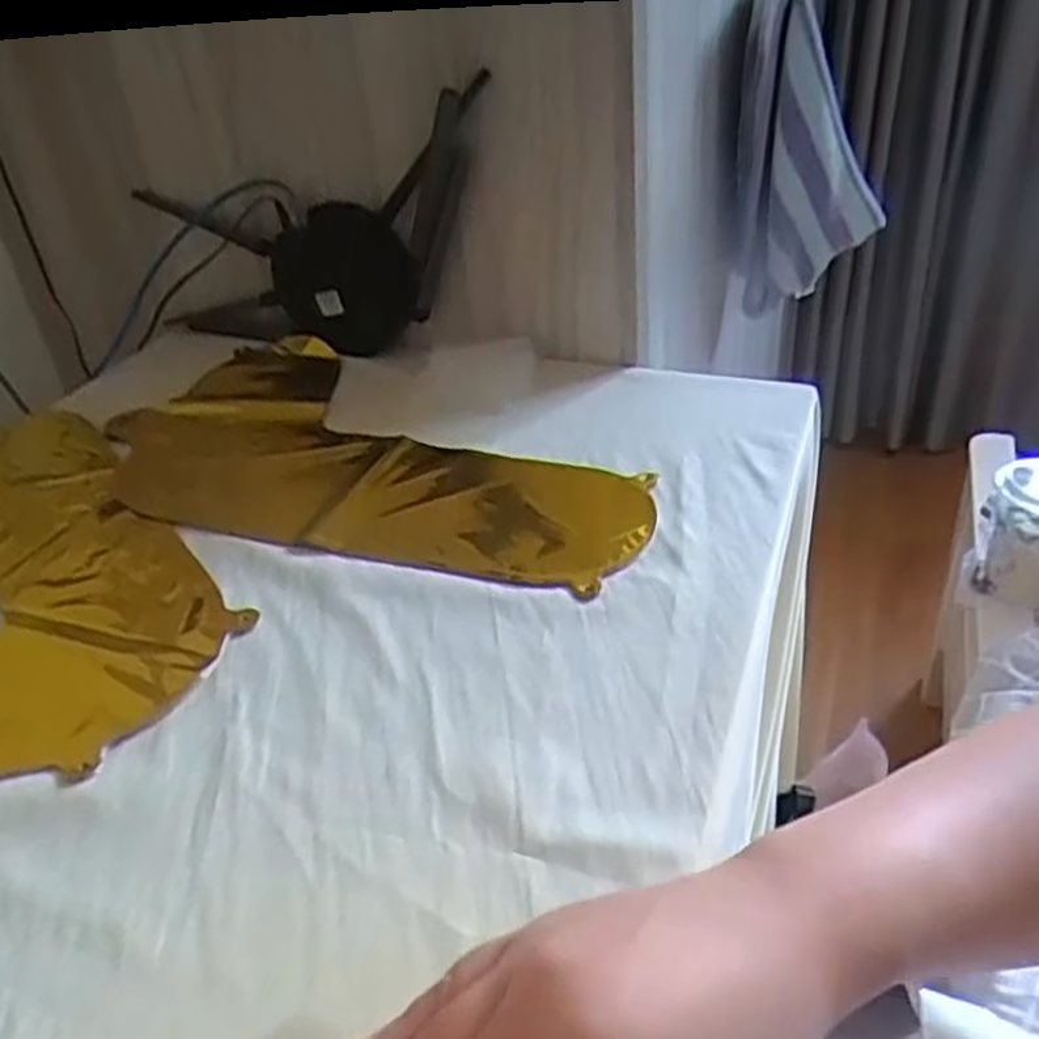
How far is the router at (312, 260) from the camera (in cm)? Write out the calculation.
Edge pixels: (133, 196), (490, 73)
True size ≈ 28.6 cm
Size in the image = √((490 − 133)² + (196 − 73)²) = 378 px
Focal length ≈ 920 px
Depth = focal length × true size / size in the image = 920 × 28.6 / 378 = 69.6 cm
